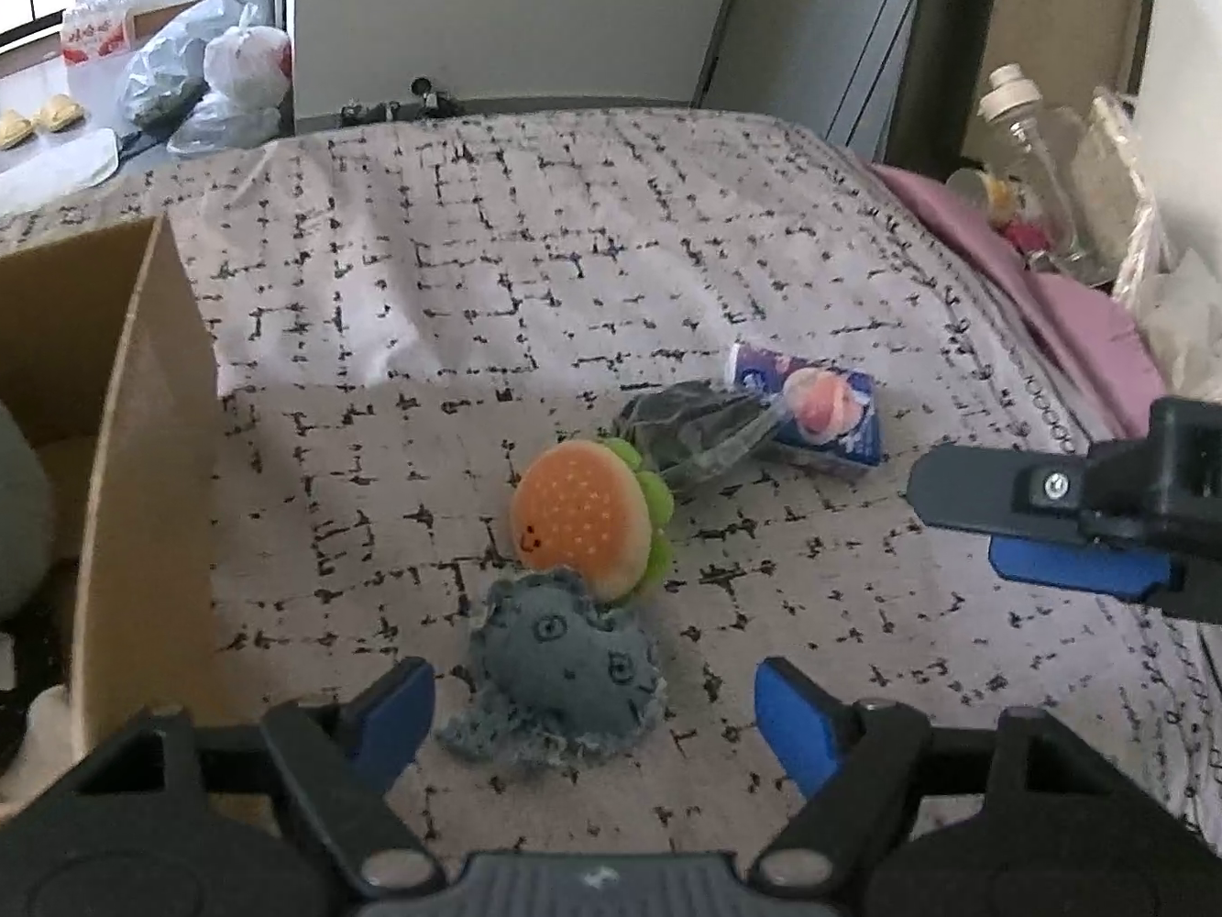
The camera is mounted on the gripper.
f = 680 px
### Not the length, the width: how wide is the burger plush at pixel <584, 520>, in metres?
I'd say 0.055 m.

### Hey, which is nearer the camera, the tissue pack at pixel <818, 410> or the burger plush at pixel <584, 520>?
The closer one is the burger plush.

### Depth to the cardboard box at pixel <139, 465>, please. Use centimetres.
Maybe 14.3 cm.

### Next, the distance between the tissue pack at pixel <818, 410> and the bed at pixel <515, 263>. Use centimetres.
Approximately 17.3 cm.

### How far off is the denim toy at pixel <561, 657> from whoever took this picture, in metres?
The camera is 0.201 m from the denim toy at pixel <561, 657>.

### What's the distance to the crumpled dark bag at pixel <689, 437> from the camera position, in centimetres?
I'd say 23.9 cm.

